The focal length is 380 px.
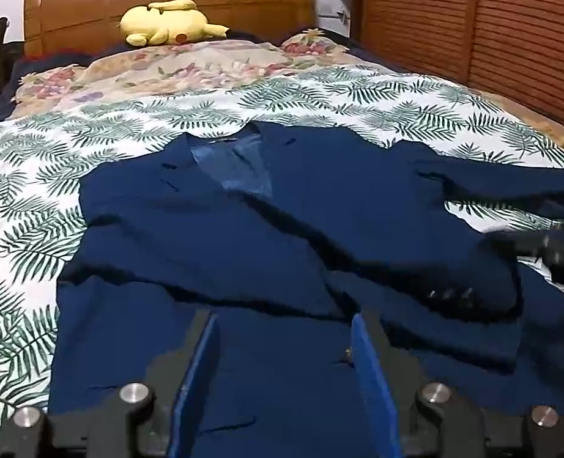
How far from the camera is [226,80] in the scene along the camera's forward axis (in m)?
1.126

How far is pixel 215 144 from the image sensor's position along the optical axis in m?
0.610

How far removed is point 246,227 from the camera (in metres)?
0.395

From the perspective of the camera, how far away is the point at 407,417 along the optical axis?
0.072 meters

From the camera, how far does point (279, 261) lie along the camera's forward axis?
0.356m

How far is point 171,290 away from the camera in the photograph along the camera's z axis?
311 mm

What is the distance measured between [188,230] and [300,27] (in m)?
1.764

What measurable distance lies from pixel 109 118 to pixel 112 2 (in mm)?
1123

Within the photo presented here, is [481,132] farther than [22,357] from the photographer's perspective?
Yes

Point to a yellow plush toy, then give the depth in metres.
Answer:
[169,22], 1.404 metres

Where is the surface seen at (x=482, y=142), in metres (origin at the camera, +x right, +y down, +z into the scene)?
(0.379, -0.162, 0.626)

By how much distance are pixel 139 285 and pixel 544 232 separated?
12.94 inches

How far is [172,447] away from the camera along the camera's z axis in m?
0.066

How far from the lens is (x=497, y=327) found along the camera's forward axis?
10.29 inches

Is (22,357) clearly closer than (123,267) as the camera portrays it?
Yes

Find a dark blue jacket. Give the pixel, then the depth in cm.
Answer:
(230,221), 40.1 cm

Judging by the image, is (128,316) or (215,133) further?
(215,133)

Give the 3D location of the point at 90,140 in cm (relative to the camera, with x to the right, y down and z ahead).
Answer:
(-39.1, -17.9, 68.3)

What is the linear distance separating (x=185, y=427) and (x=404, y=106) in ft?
2.698
